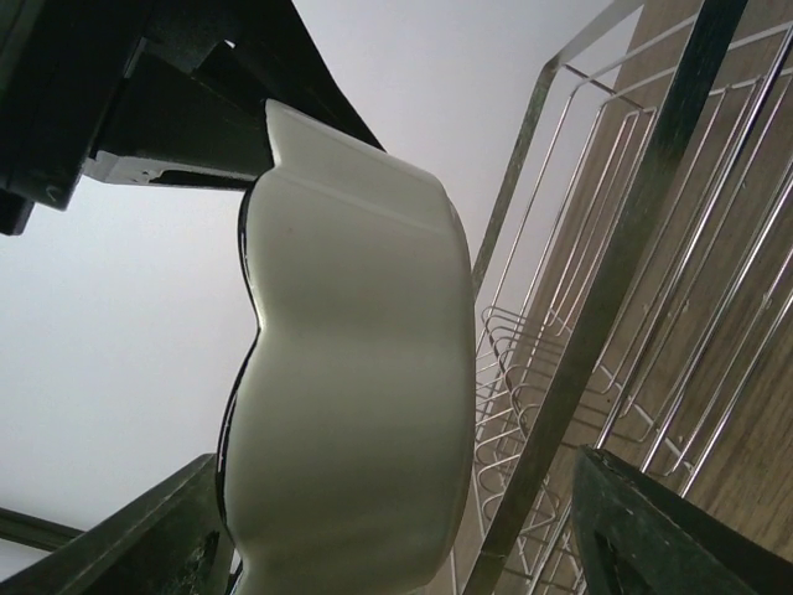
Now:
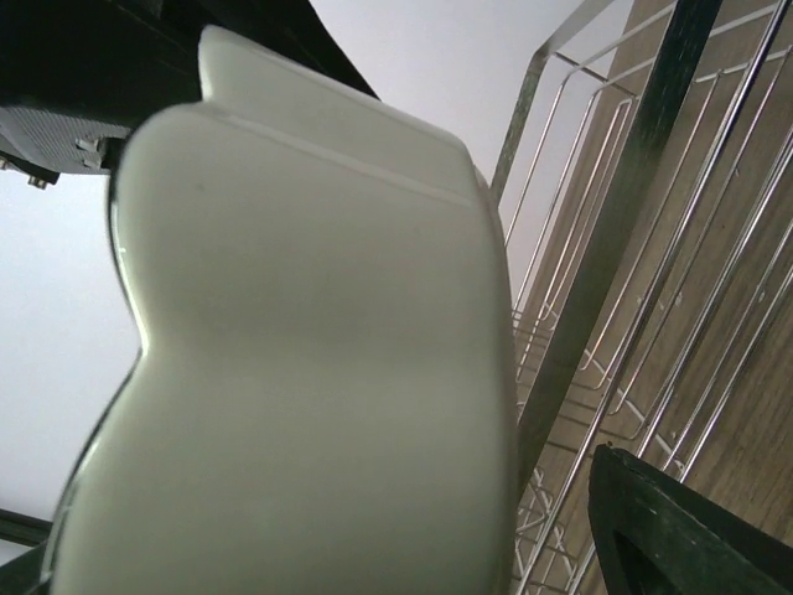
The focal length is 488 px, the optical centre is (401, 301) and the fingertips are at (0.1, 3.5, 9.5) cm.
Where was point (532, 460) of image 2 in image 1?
[546, 459]
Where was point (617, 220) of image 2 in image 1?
[635, 226]
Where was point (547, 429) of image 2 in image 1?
[561, 430]
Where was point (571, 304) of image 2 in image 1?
[590, 307]
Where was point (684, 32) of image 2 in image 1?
[702, 50]
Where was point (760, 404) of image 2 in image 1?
[767, 409]
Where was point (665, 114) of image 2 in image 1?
[683, 127]
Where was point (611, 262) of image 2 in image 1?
[628, 268]
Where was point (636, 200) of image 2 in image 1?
[654, 208]
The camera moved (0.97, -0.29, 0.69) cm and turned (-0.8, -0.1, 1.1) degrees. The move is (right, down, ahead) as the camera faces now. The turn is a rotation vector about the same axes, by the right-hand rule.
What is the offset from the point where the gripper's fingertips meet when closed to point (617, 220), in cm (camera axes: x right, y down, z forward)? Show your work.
In image 1: (635, 226)
Lens distortion: small
With the camera's turn undone = (635, 226) rotated by (0.8, 0.1, -1.1) degrees = (635, 214)
Shift in x = 635 - 617 = 18 px
Pixels from centre = 635 - 401 = 234 px
Depth = (focal length * move right - pixels from centre * move ahead) / shift = (488 * 0.97 - 234 * 0.69) / 18 = (473.36 - 161.46) / 18 = 311.9 / 18 = 17.3 cm
Right of the camera = (x - centre x) * depth / focal length = (617 - 401) * 17.3 / 488 = 7.7 cm
Down from the camera = (y - centre y) * depth / focal length = (220 - 301) * 17.3 / 488 = -2.9 cm
From the fingertips = (right, down, depth) - fingertips = (7.7, -2.9, 17.3) - (0.1, 3.5, 9.5) = (7.6, -6.4, 7.8) cm
Would closing now pinch that exact spot? no
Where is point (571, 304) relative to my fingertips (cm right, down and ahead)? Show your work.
In image 1: (590, 307)
Lens distortion: small
With the camera's turn undone = (590, 307) rotated by (0.8, 0.1, -1.1) degrees = (591, 297)
Shift in x = 591 - 571 = 20 px
Pixels from centre = 591 - 401 = 190 px
Depth = (focal length * move right - pixels from centre * move ahead) / shift = (488 * 0.97 - 190 * 0.69) / 20 = (473.36 - 131.1) / 20 = 342.26 / 20 = 17.1 cm
Right of the camera = (x - centre x) * depth / focal length = (571 - 401) * 17.1 / 488 = 6.0 cm
Down from the camera = (y - centre y) * depth / focal length = (304 - 301) * 17.1 / 488 = 0.1 cm
From the fingertips = (right, down, depth) - fingertips = (6.0, 0.1, 17.1) - (0.1, 3.5, 9.5) = (5.9, -3.4, 7.6) cm
Would closing now pinch that exact spot? no
